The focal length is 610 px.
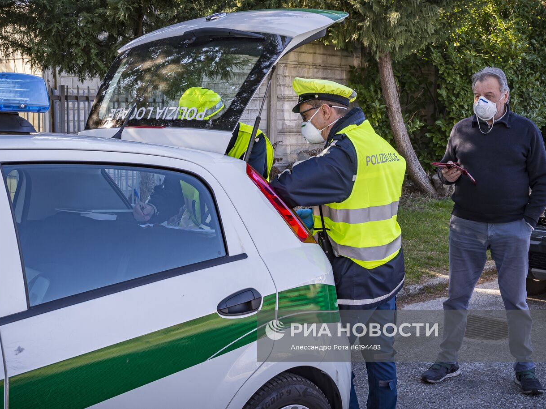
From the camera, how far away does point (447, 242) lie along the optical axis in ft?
26.0

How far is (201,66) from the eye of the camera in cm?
360

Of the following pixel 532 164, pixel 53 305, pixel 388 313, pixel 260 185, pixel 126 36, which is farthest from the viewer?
pixel 126 36

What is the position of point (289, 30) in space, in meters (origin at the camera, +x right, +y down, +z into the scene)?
(0.08, -0.90, 3.17)

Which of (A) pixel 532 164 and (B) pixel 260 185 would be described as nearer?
(B) pixel 260 185

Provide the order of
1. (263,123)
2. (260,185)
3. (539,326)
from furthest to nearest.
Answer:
(263,123)
(539,326)
(260,185)

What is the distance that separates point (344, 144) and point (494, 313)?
3.47 meters

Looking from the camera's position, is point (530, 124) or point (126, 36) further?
point (126, 36)

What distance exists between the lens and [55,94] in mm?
8107

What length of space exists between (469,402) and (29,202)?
300cm

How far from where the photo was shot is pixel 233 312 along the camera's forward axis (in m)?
2.31

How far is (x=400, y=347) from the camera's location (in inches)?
194

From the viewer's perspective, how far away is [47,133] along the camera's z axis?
2494 millimetres

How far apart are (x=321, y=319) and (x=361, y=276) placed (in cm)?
49

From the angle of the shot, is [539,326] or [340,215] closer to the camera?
[340,215]

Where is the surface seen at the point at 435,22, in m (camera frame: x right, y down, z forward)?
(2.36, -2.66, 8.99)

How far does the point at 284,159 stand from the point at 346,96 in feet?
23.7

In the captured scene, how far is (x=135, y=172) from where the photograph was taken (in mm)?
2362

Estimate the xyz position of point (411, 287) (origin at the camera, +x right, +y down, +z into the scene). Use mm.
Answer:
(1391, 836, 6206)

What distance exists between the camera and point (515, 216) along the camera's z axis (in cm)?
404

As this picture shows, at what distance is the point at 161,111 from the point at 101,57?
4040 millimetres

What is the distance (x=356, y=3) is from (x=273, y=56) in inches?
232

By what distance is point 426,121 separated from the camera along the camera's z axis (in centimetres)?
1210
